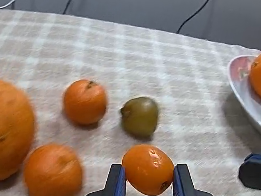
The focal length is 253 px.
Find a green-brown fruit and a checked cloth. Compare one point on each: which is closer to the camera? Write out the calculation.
Green-brown fruit: at (140, 116), depth ≈ 20.1 cm
Checked cloth: at (31, 48), depth ≈ 25.6 cm
Comparison: 20.1 < 25.6
Closer to the camera: green-brown fruit
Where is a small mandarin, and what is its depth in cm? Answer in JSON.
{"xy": [148, 169], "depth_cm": 11.8}
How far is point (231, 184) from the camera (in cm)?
20.0
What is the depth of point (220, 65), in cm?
34.8
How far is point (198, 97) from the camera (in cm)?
27.9
